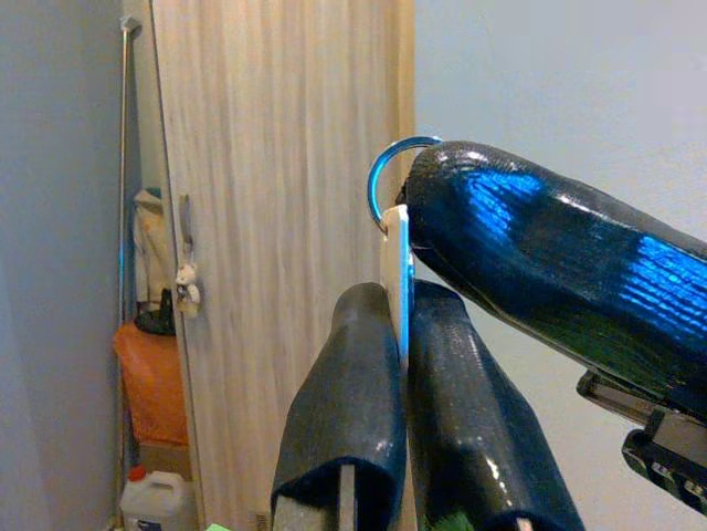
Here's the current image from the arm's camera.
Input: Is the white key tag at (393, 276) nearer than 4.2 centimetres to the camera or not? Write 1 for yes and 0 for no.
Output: 0
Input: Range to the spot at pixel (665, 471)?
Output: 13.3 centimetres
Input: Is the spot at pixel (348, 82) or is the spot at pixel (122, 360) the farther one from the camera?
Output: the spot at pixel (122, 360)
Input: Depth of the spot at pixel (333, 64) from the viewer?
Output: 73.5 centimetres
